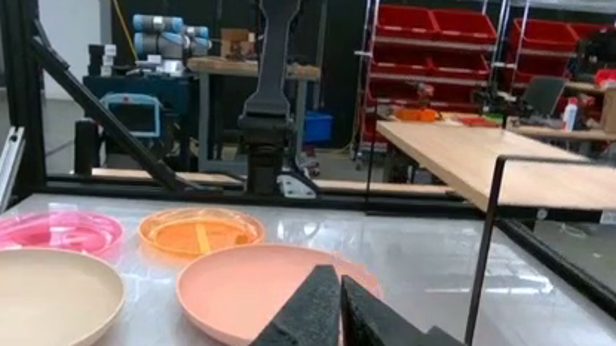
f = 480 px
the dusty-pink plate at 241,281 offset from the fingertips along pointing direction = 0.337 metres
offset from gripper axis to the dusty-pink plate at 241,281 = left 0.056 metres; down 0.195 metres
